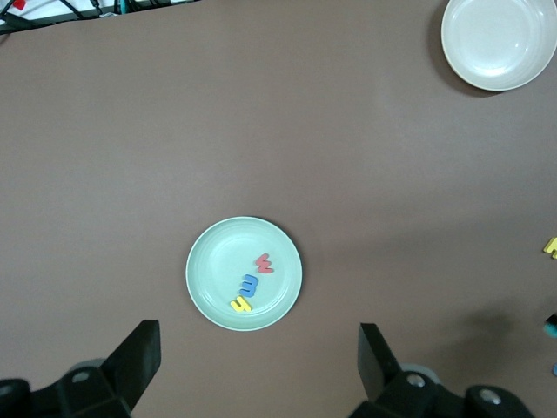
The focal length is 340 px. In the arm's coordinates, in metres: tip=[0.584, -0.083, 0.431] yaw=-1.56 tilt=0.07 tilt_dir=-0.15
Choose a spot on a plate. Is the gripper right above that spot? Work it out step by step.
Plate: pixel (223, 266)
Going straight down, the gripper lands at: (273, 243)
Gap right in the image ≈ -0.089 m
Gap up in the image ≈ -0.039 m
Image right, in the arm's axes = (cos(yaw), sin(yaw)) = (cos(-1.56), sin(-1.56)) = (0.011, -1.000)
Image up, in the arm's axes = (-sin(yaw), cos(yaw)) = (1.000, 0.011)
Move = gap right × image right + gap up × image up = -0.089 × (0.011, -1.000) + (-0.039) × (1.000, 0.011) = (-0.040, 0.089) m
Target = tip + move = (0.584, -0.083) + (-0.040, 0.089) = (0.544, 0.006) m
Distance to move = √((-0.040)² + 0.089²) = 0.098 m
Lined up (within 0.02 m)? 0.098 ≥ 0.02, so no
